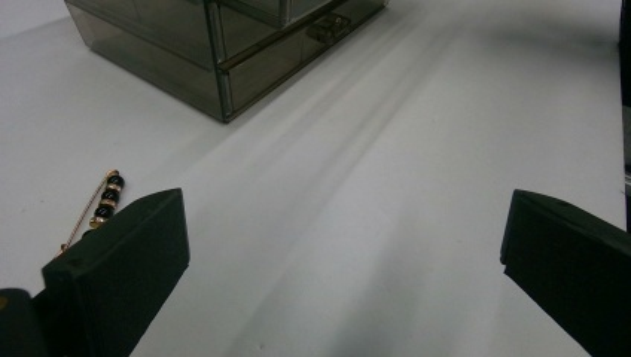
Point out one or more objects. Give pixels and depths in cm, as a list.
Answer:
- pin (112, 197): 15.1 cm

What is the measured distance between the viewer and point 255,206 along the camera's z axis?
162mm

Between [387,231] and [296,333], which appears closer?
[296,333]

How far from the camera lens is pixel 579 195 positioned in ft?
0.614

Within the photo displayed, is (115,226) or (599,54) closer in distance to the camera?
(115,226)

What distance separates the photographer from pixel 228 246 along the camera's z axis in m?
0.147

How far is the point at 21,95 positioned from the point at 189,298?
174 millimetres

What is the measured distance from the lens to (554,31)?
32.6 cm

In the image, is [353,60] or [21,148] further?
[353,60]

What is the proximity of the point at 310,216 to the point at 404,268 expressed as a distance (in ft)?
0.165

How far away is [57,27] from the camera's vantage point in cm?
24.6

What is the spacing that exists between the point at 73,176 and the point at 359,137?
0.156m

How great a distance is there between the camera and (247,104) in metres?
0.203

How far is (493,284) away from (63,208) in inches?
7.98

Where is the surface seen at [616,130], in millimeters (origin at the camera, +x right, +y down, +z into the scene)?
(217, -35, 231)

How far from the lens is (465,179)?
7.34 inches

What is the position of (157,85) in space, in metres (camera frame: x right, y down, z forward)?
(-0.104, -0.061, 0.211)

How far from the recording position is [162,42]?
0.176 m
